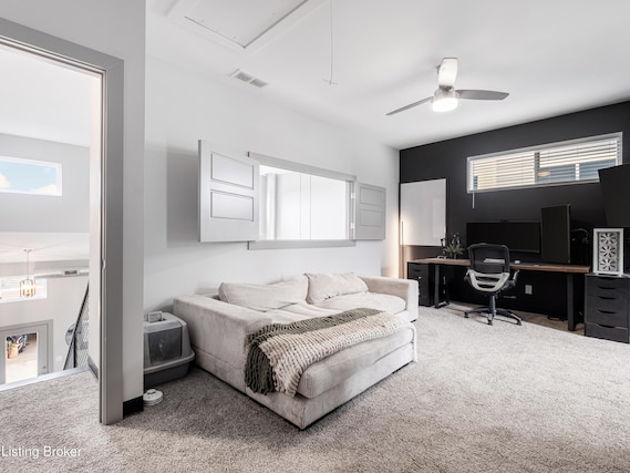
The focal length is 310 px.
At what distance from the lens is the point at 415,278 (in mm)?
5175

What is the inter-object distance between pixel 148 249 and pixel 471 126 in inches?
189

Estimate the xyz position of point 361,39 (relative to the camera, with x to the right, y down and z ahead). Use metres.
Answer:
(0.39, -1.67, 2.66)

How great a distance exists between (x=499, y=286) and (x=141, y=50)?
447cm

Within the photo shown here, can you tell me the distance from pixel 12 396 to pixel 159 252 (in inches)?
54.7

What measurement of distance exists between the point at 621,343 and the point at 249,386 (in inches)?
154

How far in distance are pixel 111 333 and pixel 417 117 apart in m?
4.40

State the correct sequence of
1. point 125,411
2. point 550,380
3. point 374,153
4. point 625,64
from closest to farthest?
point 125,411, point 550,380, point 625,64, point 374,153

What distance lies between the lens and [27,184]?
4392mm

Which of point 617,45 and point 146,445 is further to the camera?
point 617,45

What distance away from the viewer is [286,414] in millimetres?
1912

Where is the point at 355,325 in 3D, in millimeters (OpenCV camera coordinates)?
(323, 701, 2487)

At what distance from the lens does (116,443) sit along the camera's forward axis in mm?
1679

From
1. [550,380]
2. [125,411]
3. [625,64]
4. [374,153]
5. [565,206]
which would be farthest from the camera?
[374,153]

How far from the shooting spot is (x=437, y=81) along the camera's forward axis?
10.9ft

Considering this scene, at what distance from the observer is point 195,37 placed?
2592 millimetres

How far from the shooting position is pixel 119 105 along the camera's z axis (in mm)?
1856

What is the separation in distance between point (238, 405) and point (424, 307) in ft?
12.1

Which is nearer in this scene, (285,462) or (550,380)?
(285,462)

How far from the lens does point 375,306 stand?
139 inches

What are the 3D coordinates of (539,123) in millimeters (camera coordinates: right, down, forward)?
(3288, -1655, 4632)

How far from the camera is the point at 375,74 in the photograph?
3.27m

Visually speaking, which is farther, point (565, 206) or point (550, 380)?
point (565, 206)
